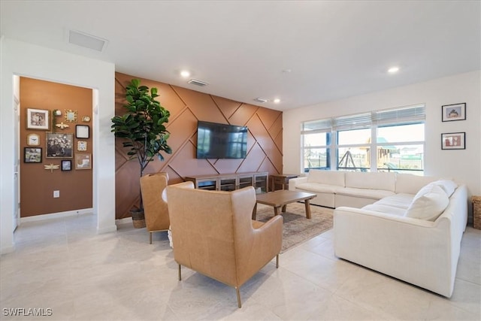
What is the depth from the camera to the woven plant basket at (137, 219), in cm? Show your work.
Edge pixels: (137, 209), (139, 228)
Real size parallel to the image plane ≈ 31.0 cm
Size in the image = √((139 - 137)² + (228 - 209)²) = 19 px
Focal length ≈ 200 px
Depth = focal length · real size / size in the image = 200 · 31.0 / 19 = 326.3 cm
